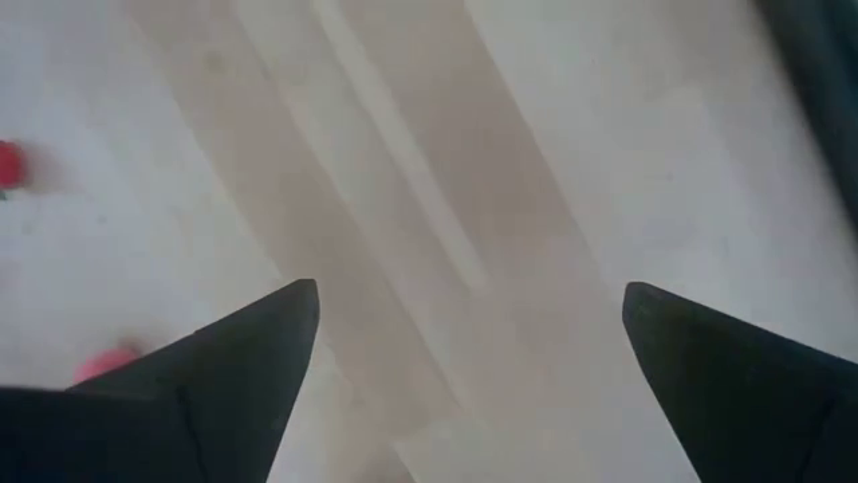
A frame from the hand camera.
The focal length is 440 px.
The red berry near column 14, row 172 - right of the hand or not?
No.
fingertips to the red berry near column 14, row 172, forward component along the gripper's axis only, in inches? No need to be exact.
It's 5in.
